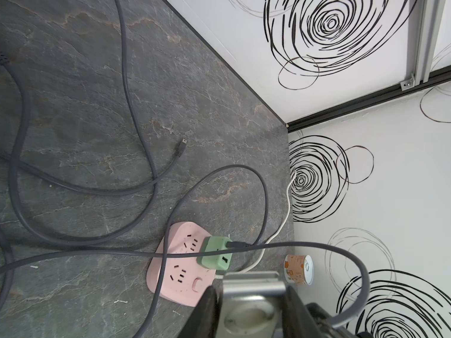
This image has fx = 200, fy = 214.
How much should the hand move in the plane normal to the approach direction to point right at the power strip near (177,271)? It's 9.9 centimetres left and 13.8 centimetres down in the gripper's frame.
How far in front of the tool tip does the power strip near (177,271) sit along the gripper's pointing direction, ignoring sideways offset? 12.7 centimetres along the approach axis.
